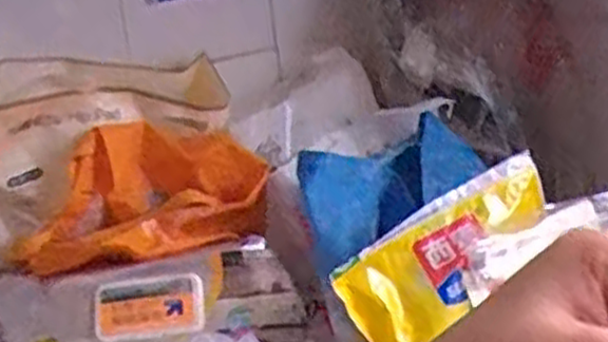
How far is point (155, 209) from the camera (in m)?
0.735
